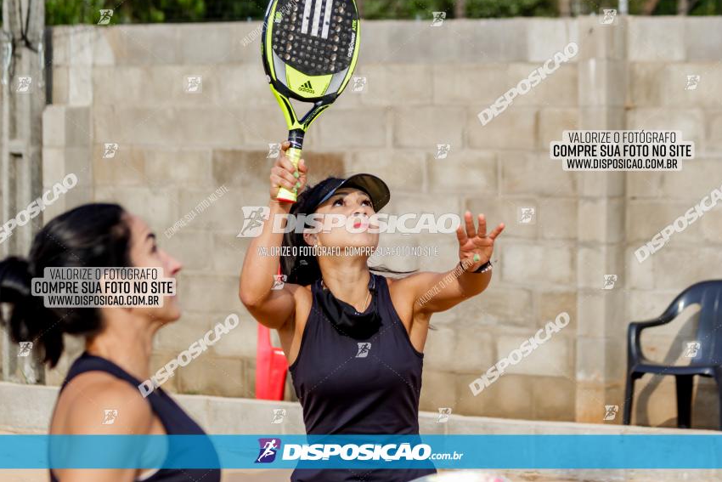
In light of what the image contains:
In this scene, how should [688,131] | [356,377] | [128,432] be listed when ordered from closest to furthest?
[128,432], [356,377], [688,131]

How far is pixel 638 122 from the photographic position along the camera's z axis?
1381 centimetres

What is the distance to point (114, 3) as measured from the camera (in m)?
24.5

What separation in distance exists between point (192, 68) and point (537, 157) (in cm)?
285

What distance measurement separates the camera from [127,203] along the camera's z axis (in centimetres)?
1583

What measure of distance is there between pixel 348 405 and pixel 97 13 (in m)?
14.3

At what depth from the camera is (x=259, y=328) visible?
14742mm

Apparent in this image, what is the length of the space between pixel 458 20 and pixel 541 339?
218 cm

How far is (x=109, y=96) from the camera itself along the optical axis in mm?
15833

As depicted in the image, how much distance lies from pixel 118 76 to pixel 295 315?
311 inches

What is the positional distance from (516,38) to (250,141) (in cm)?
213

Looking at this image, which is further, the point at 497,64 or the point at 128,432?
the point at 497,64

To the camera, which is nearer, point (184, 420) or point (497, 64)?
point (184, 420)

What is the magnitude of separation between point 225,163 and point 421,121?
163 cm

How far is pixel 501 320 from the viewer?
1420 centimetres

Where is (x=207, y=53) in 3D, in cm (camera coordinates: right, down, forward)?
(-108, -132, 1545)

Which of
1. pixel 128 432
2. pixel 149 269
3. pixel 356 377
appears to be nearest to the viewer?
pixel 128 432

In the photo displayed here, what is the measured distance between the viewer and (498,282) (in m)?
14.2

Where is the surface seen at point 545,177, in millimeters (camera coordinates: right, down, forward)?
(1165, -402, 13899)

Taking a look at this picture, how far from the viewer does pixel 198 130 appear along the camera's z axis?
15420 mm

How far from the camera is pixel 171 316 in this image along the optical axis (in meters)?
5.95

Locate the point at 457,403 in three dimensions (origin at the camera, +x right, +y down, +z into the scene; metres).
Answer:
(0.63, 1.06, 14.42)
